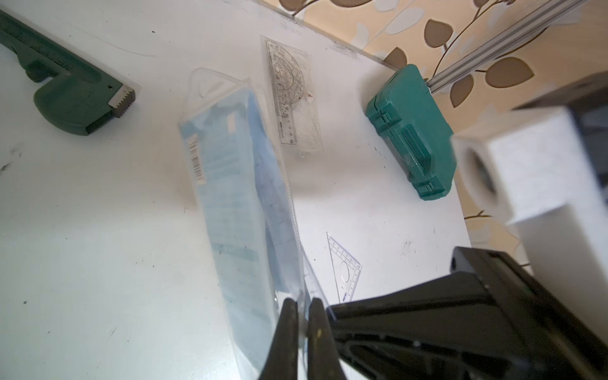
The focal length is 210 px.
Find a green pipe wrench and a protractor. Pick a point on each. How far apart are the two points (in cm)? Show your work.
Green pipe wrench: at (66, 96), depth ≈ 17.6 cm
Protractor: at (284, 70), depth ≈ 34.3 cm
Offset across the image ≈ 19.8 cm
Depth offset = 34.3 - 17.6 = 16.7 cm
Straight-line distance = sqrt(offset across the image^2 + depth offset^2) = sqrt(19.8^2 + 16.7^2) = 25.9 cm
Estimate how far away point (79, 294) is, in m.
0.17
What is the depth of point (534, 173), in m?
0.06
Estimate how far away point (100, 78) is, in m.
0.19
